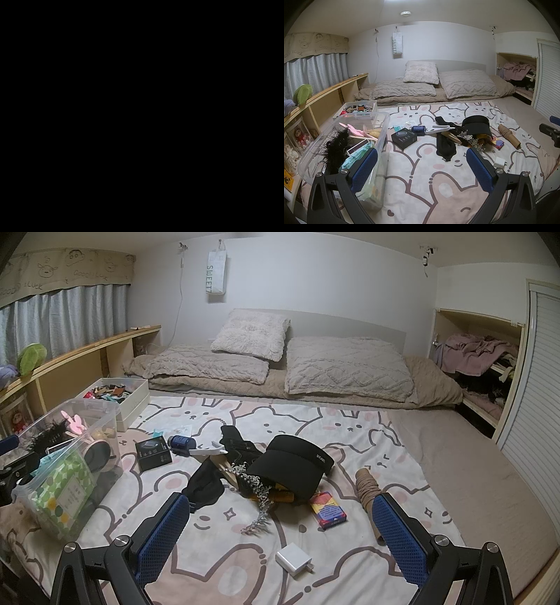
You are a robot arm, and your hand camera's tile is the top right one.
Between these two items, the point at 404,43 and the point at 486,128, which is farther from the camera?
the point at 404,43

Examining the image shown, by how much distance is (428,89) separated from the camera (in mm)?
1038

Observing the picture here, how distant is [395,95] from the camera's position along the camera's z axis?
97.2 cm

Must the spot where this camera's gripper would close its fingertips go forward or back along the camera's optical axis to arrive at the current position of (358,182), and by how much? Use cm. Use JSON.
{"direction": "back", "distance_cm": 6.7}

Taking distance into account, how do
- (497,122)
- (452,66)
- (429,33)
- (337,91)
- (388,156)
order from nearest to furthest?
(388,156), (497,122), (337,91), (429,33), (452,66)

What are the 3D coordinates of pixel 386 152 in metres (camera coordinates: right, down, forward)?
(-0.144, 0.147, 0.409)

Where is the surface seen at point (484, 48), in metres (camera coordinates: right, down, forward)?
(0.964, -1.036, 1.121)

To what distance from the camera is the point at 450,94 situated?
1.004 metres

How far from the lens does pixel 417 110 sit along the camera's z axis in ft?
2.825

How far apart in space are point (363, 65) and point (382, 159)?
4.505ft

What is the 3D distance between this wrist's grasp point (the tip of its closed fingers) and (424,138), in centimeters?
44.5

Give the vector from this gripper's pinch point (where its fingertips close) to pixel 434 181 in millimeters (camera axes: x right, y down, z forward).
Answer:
(49, 200, 209)

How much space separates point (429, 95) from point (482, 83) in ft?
2.101

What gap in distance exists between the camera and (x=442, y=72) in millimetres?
1224

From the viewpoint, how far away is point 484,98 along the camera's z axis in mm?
995

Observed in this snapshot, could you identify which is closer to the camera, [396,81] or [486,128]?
[486,128]

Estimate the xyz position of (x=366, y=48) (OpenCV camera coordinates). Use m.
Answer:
(-0.724, -0.927, 1.052)

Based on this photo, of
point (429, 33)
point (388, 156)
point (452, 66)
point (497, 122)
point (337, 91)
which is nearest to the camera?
point (388, 156)

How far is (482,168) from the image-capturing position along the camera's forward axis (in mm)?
72

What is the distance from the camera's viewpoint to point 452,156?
0.437 metres

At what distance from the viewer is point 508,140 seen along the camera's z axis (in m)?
0.454

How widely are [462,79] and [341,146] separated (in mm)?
1185

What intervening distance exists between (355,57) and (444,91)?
1.278 m

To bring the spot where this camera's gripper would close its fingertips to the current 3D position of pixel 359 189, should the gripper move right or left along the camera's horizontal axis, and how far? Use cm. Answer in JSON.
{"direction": "left", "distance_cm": 5.1}

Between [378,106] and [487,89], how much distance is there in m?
1.191

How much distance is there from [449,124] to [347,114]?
55.9 centimetres

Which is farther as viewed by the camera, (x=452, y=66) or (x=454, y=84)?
(x=452, y=66)
